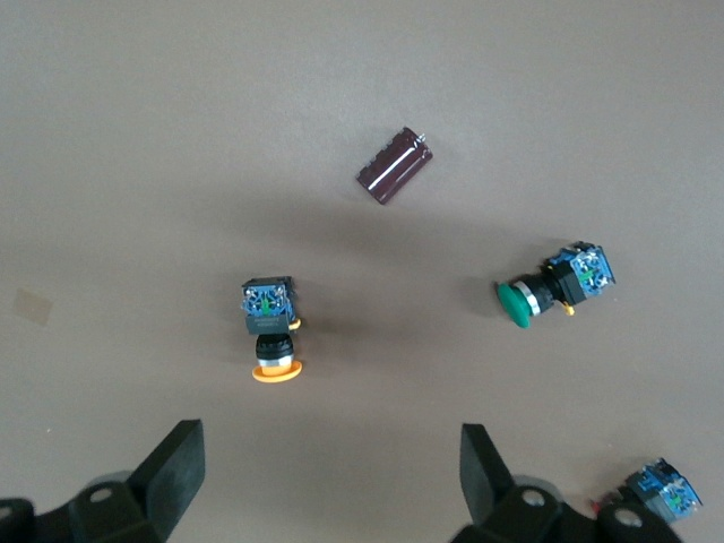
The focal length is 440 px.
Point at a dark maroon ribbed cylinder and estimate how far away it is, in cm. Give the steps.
Pixel: (405, 153)
Edges: (369, 191), (423, 136)
Apparent span = √((423 − 369)² + (191 − 136)²) = 77 px
True span ≈ 5.4 cm
Depth = focal length × true span / apparent span = 440 × 5.4 / 77 = 30.9 cm
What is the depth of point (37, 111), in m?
0.325
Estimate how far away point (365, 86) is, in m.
0.318
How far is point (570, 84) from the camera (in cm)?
31.6
